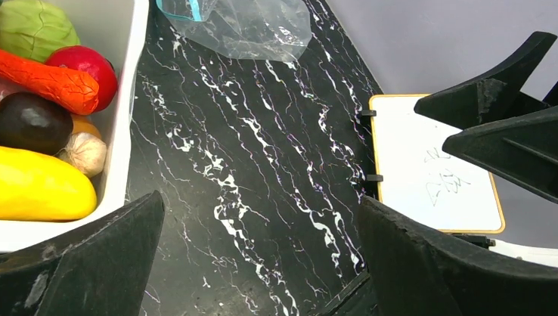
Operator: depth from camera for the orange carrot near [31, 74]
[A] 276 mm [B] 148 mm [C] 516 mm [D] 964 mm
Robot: A
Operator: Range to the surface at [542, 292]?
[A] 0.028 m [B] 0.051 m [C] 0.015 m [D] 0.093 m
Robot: B
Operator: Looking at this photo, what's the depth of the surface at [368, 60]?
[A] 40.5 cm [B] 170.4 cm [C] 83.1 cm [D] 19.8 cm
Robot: C
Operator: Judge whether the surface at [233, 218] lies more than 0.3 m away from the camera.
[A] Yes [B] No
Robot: A
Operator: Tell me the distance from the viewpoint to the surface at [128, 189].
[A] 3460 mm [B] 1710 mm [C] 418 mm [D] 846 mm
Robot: C
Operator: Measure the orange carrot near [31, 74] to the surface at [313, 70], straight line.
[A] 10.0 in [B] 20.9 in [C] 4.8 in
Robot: B
